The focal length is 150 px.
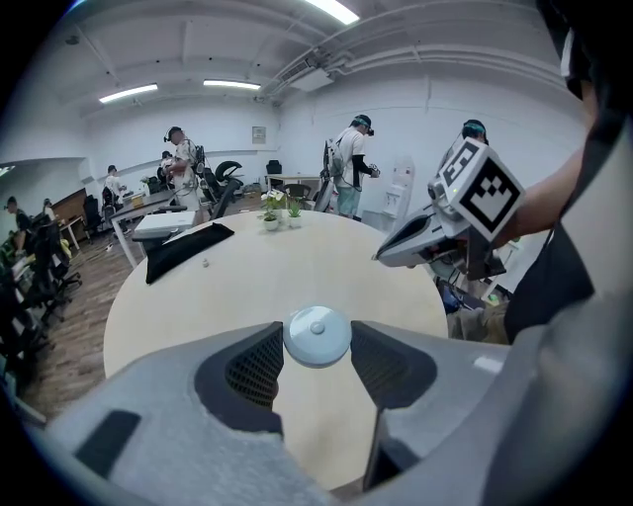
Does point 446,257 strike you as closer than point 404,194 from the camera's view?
Yes

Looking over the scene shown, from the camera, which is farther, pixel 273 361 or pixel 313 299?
pixel 313 299

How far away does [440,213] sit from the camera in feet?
0.486

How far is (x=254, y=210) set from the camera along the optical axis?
3.249 m

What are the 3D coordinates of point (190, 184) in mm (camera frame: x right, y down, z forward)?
(-1705, -866, 1550)

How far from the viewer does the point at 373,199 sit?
2581 mm

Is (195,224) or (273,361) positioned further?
(195,224)

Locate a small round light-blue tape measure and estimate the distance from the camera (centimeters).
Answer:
(316, 337), 10.8 centimeters

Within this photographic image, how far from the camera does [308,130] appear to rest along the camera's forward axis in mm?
3297

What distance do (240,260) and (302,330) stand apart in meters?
0.376

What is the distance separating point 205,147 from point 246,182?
164.6cm

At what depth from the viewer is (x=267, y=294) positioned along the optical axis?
0.319m

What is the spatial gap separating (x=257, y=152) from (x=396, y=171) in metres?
4.238

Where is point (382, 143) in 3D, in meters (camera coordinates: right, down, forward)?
(1.109, -1.823, 2.161)

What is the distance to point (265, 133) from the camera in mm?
4004

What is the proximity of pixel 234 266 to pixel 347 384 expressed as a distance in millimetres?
386

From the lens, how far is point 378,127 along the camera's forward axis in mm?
2101

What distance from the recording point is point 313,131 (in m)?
3.197
